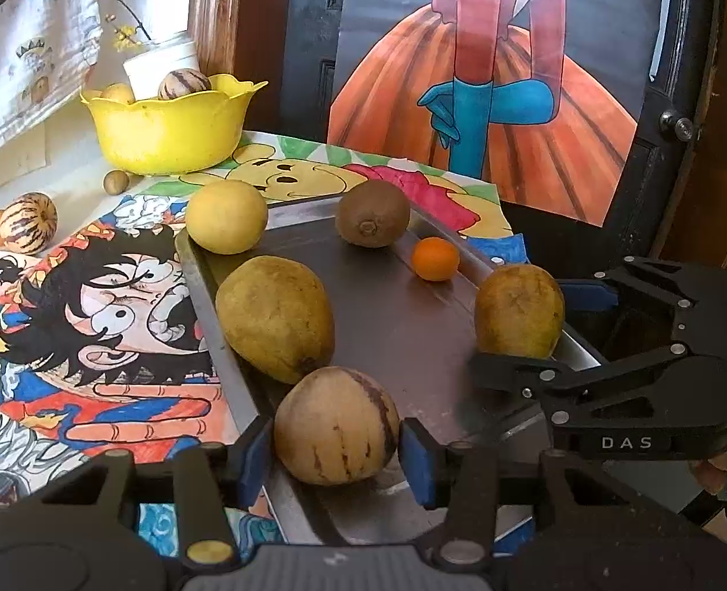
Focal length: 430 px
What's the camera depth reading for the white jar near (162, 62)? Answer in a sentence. I'd say 36.1 cm.
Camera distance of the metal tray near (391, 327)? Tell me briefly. Close to 25.9 cm.
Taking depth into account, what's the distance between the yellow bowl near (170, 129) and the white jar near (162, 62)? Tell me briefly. ~7.8 cm
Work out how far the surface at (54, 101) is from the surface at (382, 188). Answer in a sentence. That's roughly 37.8 cm.
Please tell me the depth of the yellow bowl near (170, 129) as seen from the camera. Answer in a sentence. I'd estimate 37.7 cm.
